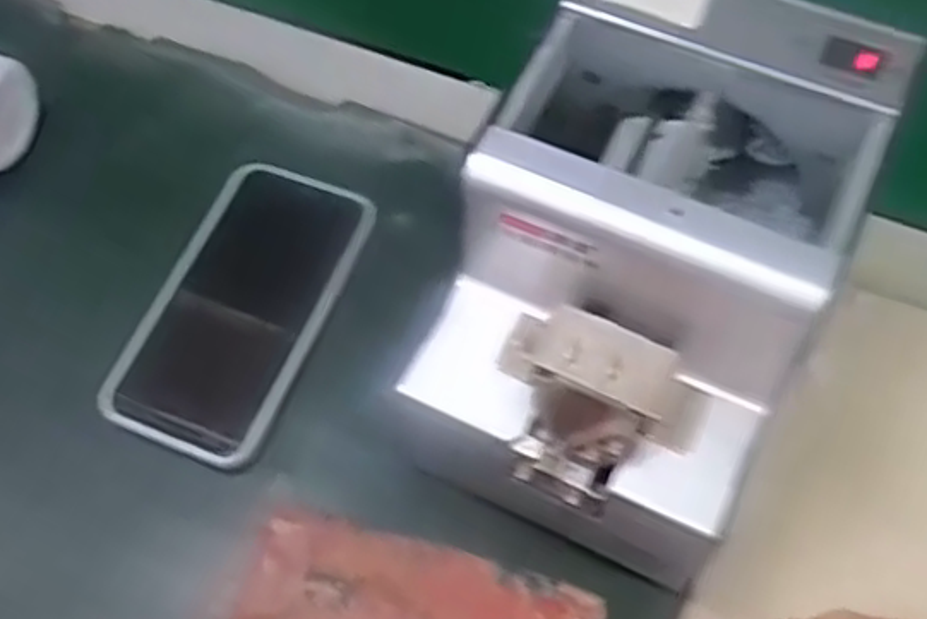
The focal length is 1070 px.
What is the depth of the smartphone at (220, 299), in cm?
49.0
